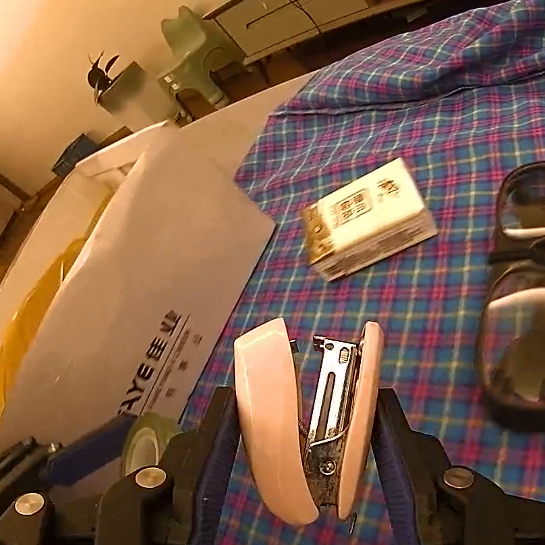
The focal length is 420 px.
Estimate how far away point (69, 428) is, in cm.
19.7
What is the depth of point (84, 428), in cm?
20.3
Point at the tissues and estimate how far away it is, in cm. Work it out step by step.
Position in the image: (371, 219)
Endpoints: (306, 251), (420, 194)
Span in pixels = √((420 - 306)² + (251 - 194)²) = 127 px
True span ≈ 7.4 cm
Depth = focal length · true span / span in pixels = 420 · 7.4 / 127 = 24.5 cm
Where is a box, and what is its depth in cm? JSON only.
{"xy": [168, 266], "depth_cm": 24.8}
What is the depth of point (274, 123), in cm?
36.8
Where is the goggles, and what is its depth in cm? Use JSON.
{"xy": [536, 307], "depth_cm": 15.4}
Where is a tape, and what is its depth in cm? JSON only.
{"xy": [149, 438], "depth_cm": 15.1}
